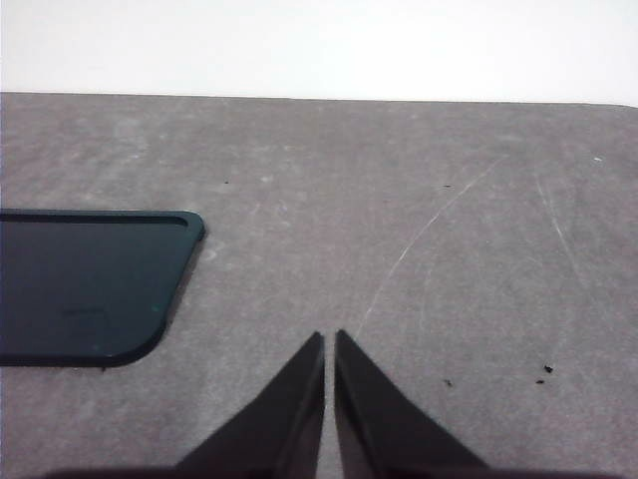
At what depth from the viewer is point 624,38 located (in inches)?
24.80

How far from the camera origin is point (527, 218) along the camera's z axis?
0.408m

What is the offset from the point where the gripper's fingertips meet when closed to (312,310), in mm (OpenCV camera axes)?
(-11, 19, 177)

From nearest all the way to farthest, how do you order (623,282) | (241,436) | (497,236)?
(241,436) < (623,282) < (497,236)

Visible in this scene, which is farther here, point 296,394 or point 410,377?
point 410,377

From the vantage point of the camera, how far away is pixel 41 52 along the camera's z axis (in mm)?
650

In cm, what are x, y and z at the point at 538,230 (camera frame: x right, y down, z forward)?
(18.4, -0.7, 39.2)

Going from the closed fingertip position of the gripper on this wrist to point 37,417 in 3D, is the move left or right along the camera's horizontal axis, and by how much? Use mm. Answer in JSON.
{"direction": "left", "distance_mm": 149}

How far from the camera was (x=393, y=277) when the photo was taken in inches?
13.03

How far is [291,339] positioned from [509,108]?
557mm

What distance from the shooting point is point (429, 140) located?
0.562 m

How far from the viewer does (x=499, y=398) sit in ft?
0.805

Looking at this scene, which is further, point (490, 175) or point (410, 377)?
point (490, 175)

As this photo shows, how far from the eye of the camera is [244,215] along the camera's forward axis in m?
0.402

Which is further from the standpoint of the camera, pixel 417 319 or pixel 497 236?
pixel 497 236

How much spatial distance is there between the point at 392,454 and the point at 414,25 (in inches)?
25.83

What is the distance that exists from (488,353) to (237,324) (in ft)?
0.513

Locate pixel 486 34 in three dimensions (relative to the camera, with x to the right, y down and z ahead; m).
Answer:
(0.223, -0.285, 0.631)

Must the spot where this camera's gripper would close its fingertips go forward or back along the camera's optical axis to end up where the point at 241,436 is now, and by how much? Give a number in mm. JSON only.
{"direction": "back", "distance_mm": 49}

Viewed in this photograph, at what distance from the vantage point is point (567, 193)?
0.450m

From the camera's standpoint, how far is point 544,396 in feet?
0.812

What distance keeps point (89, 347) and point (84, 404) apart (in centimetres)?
3.7

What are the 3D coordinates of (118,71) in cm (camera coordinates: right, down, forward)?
(-30.7, -24.5, 66.4)

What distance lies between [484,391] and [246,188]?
290 mm

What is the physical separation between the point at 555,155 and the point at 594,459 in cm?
39.9

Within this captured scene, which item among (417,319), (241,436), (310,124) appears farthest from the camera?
(310,124)

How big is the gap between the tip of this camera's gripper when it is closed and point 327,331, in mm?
164
